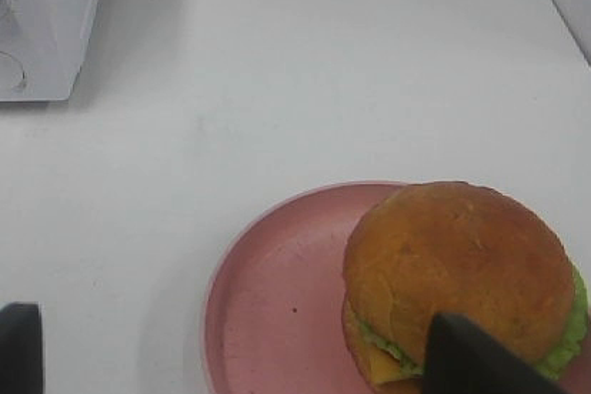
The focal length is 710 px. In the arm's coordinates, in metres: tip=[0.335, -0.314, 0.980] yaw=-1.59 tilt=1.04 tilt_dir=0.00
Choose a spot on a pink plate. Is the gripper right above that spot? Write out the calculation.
Pink plate: pixel (269, 343)
Spot straight below the gripper: below the picture
Error right in the picture ≈ 0.015 m
Error up in the picture ≈ 0.116 m
Picture right, in the arm's axes = (cos(yaw), sin(yaw)) = (cos(-1.59), sin(-1.59)) = (-0.019, -1.000)
Picture up, in the arm's axes = (-sin(yaw), cos(yaw)) = (1.000, -0.019)
Move = error right × picture right + error up × picture up = 0.015 × (-0.019, -1.000) + 0.116 × (1.000, -0.019) = (0.116, -0.017) m
New position = tip + move = (0.335, -0.314) + (0.116, -0.017) = (0.451, -0.331) m
Length of the move = √(0.116² + (-0.017)²) = 0.117 m
Lined up (within 0.02 m)? 0.117 ≥ 0.02, so no
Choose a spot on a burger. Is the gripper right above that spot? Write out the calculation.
Burger: pixel (457, 276)
Spot straight below the gripper: below the picture
Error right in the picture ≈ 0.078 m
Error up in the picture ≈ 0.083 m
Picture right, in the arm's axes = (cos(yaw), sin(yaw)) = (cos(-1.59), sin(-1.59)) = (-0.019, -1.000)
Picture up, in the arm's axes = (-sin(yaw), cos(yaw)) = (1.000, -0.019)
Move = error right × picture right + error up × picture up = 0.078 × (-0.019, -1.000) + 0.083 × (1.000, -0.019) = (0.082, -0.080) m
New position = tip + move = (0.335, -0.314) + (0.082, -0.080) = (0.417, -0.394) m
Length of the move = √(0.082² + (-0.080)²) = 0.115 m
Lined up (within 0.02 m)? 0.115 ≥ 0.02, so no
